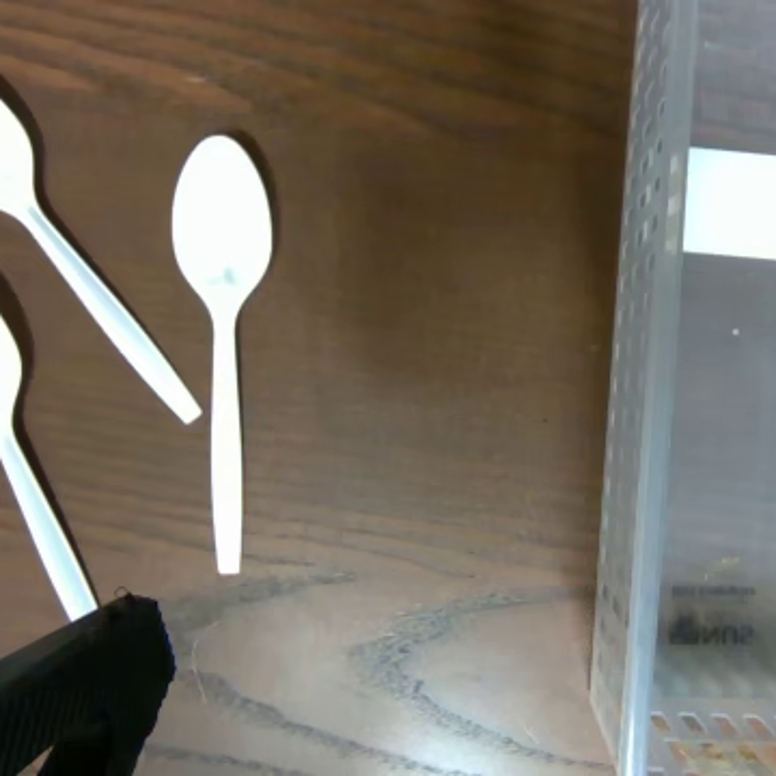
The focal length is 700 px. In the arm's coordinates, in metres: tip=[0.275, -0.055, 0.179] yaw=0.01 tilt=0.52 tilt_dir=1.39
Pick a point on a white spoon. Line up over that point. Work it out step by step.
White spoon: at (225, 246)
Spot straight below the gripper: (428, 494)
Offset right in the picture: about -0.083 m
Offset up in the picture: about 0.097 m
Picture right, in the arm's axes = (cos(yaw), sin(yaw)) = (cos(0.01), sin(0.01)) = (1.000, 0.010)
Picture up, in the arm's axes = (-sin(yaw), cos(yaw)) = (-0.010, 1.000)
Move = offset right * picture right + offset up * picture up = -0.083 * (1.000, 0.010) + 0.097 * (-0.010, 1.000) = (-0.084, 0.096) m
New position = tip + move = (0.275, -0.055) + (-0.084, 0.096) = (0.191, 0.041) m
Length of the move = sqrt((-0.084)^2 + 0.096^2) = 0.128 m
Lined up already (within 0.02 m)? 0.128 >= 0.02, so no
